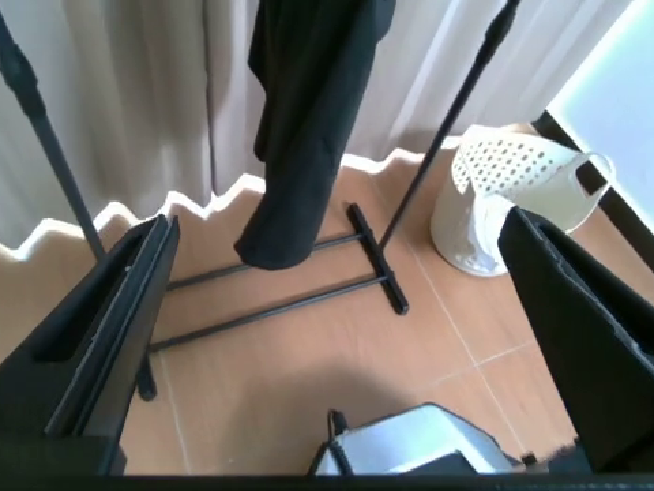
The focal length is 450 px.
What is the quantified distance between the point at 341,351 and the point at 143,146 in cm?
79.6

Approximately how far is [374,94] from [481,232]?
19.68 inches

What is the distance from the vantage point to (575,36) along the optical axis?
139.0cm

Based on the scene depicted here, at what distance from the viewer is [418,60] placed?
3.995 feet

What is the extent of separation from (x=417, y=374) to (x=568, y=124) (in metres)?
1.33

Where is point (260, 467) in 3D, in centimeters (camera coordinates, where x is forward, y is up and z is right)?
(107.5, -54.9, -16.5)

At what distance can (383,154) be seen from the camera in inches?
60.08

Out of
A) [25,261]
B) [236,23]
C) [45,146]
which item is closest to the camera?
[45,146]

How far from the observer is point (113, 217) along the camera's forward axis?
1.34 meters

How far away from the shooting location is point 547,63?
1.46 meters

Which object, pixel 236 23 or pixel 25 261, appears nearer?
pixel 236 23

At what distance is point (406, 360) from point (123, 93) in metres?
1.04

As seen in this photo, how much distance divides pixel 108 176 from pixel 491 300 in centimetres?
124.3

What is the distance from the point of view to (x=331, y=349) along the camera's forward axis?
1.30 m

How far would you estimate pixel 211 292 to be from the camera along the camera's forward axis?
1.32 metres

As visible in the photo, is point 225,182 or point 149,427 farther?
point 225,182

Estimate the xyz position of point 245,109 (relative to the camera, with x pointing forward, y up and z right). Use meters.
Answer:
(1.172, 0.363, -0.219)

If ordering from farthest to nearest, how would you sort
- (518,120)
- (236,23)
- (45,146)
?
(518,120)
(236,23)
(45,146)

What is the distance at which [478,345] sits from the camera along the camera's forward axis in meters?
1.37

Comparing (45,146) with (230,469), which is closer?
(45,146)

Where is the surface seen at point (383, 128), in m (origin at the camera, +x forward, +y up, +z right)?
(1.415, 0.370, 0.177)

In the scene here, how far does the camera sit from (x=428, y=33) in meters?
1.15

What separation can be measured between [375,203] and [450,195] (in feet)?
1.09
